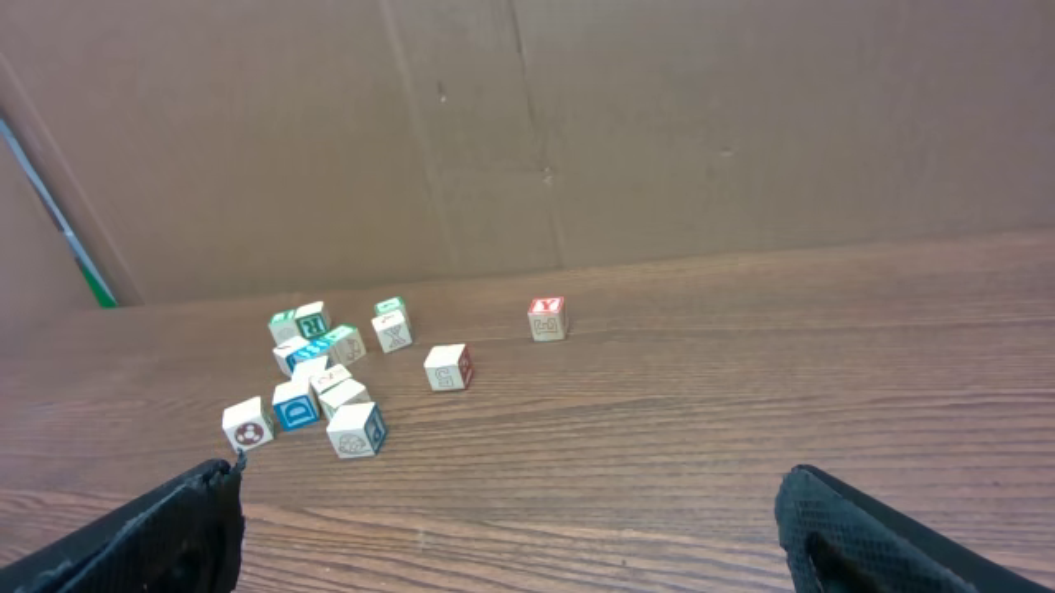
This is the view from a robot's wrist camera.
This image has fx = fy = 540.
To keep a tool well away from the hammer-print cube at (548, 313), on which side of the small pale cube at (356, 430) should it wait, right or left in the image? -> left
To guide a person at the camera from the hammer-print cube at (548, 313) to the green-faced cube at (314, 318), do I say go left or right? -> left
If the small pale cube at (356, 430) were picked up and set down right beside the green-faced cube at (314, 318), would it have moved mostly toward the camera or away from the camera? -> away from the camera
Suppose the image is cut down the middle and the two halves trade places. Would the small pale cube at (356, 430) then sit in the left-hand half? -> no
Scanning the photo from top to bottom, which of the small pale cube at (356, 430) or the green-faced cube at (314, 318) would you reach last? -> the small pale cube
